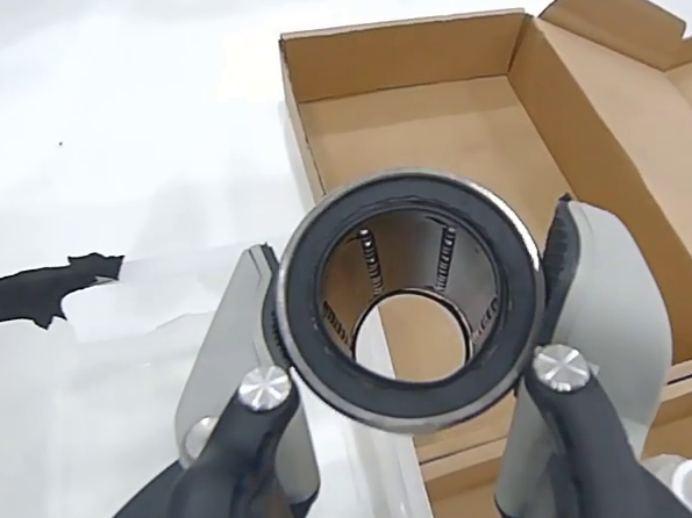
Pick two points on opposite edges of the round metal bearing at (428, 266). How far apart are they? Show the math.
Actual span ≈ 5.1 cm
Edge pixels: (345, 414), (475, 183)
Span in pixels = √((475 - 345)² + (414 - 183)²) = 265 px
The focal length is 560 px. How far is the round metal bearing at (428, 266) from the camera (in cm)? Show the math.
Depth = focal length · actual span / span in pixels = 560 · 5.1 / 265 = 10.8 cm
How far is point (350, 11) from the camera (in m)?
0.55
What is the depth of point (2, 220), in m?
0.38
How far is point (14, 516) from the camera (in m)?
0.29
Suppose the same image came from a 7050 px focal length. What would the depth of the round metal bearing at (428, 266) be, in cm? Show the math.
Depth = focal length · actual span / span in pixels = 7050 · 5.1 / 265 = 135.7 cm
